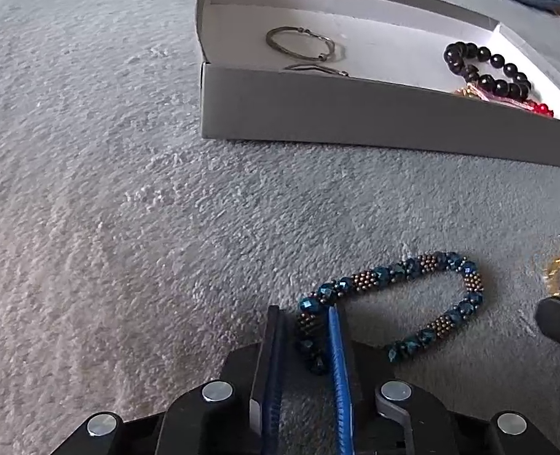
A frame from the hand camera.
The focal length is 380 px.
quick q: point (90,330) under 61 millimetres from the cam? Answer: No
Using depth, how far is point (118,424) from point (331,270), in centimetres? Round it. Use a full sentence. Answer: The vector from point (118,424) to point (331,270) has a length of 8 centimetres.
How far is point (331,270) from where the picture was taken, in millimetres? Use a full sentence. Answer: The camera is separated from point (331,270) by 127 millimetres.
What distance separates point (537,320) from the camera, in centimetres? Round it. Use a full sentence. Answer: The distance from the camera to point (537,320) is 12 centimetres.
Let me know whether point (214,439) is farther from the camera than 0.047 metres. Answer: Yes
